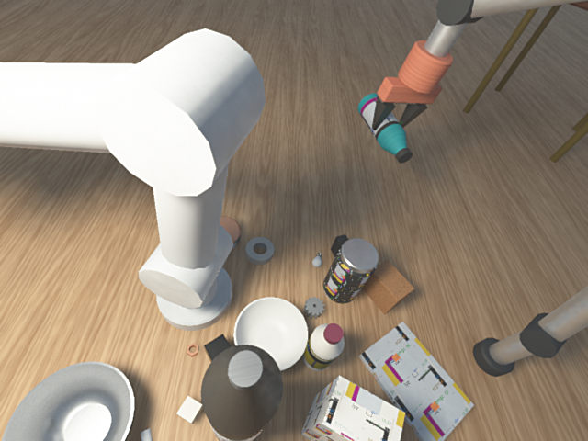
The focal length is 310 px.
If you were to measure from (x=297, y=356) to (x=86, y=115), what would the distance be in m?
0.47

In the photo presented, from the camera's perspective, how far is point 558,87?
1.69 metres

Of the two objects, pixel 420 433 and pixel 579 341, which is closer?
pixel 420 433

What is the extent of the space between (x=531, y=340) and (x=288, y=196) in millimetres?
596

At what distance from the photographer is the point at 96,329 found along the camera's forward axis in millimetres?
558

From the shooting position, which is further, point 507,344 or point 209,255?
point 507,344

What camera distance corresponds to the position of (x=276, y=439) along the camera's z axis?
0.50 m

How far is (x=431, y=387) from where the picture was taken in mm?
576

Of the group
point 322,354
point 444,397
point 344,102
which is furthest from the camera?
point 344,102

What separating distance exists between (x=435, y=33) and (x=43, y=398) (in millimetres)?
816

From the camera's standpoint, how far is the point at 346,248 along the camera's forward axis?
577 millimetres

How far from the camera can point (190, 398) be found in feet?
1.61

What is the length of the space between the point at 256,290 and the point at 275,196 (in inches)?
11.19

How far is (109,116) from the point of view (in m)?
0.24

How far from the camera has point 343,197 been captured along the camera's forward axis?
0.87m

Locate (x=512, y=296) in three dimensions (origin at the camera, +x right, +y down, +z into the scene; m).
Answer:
(0.537, 0.187, 0.752)

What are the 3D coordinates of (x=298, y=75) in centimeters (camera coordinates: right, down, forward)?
(1.7, -61.1, 129.1)
